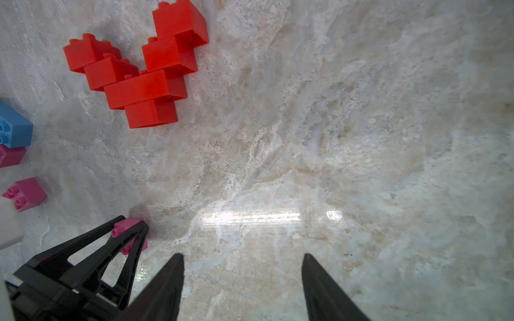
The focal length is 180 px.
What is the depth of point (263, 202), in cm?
18.7
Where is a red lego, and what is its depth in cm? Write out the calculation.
Location: (179, 20)
Edges: (155, 27), (205, 20)
Size in the image = √((205 - 155)² + (27 - 20)²) = 50 px
Actual size ≈ 4.0 cm
Depth = focal length · actual size / size in the image = 180 · 4.0 / 50 = 14.4 cm
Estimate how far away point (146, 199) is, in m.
0.22
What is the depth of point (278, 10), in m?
0.15
